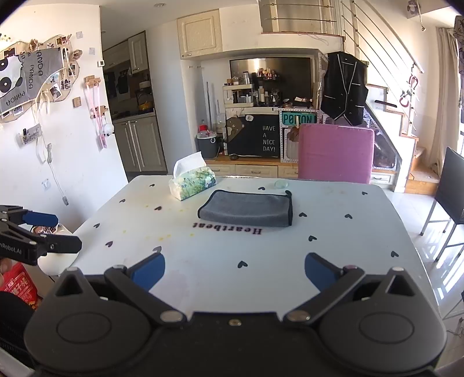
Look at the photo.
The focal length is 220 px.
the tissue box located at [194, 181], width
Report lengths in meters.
~0.095 m
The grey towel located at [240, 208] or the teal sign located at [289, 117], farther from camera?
The teal sign
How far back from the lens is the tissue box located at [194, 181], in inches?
~32.6 in
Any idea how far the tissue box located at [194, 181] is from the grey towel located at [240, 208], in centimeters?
~23.2 cm
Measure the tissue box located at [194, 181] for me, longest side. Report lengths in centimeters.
~19.4 cm
